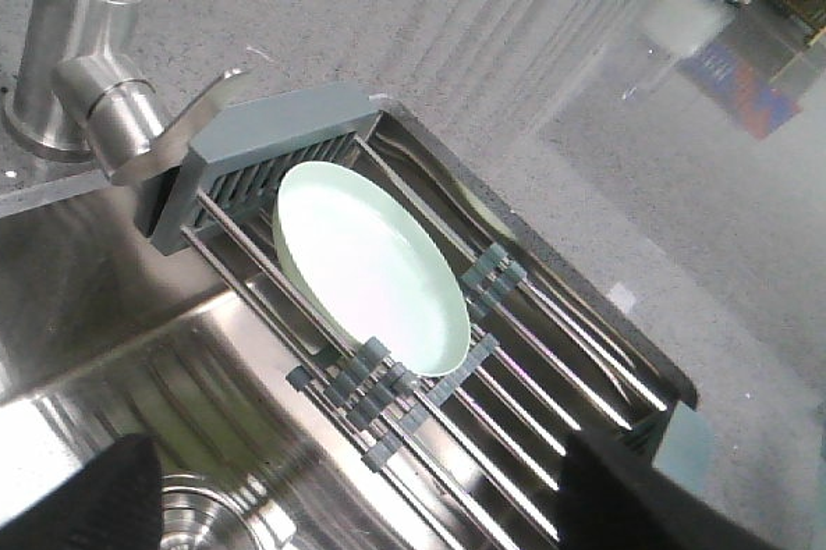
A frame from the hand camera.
right of the claw: the drying rack?
yep
What's the remaining forward stroke to the tap?
23.4 cm
The drying rack: how far in front of the fingers, along the direction the hand points?
25.6 cm
How far laterally do the gripper fingers have to travel to be aligned with the tap?
left: 12.7 cm
In the wrist camera, up or down from the end effector centerline, how far is the tap?
up: 4.2 cm
